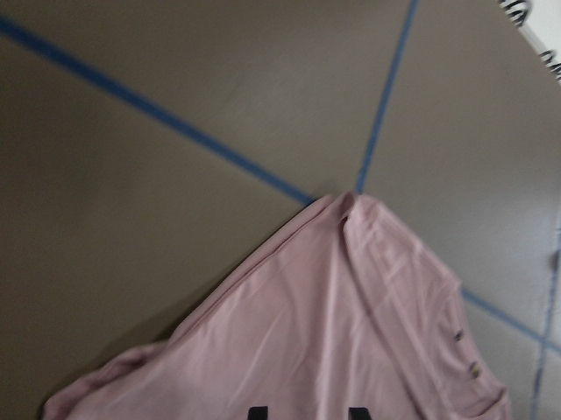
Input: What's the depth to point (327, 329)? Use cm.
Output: 34.6 cm.
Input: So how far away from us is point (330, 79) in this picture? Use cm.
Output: 36.0 cm.
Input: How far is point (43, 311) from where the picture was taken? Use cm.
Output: 23.6 cm.
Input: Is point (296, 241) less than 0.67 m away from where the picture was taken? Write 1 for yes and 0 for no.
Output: 1
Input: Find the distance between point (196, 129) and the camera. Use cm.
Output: 29.0 cm.
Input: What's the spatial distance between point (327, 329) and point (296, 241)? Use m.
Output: 0.081 m.
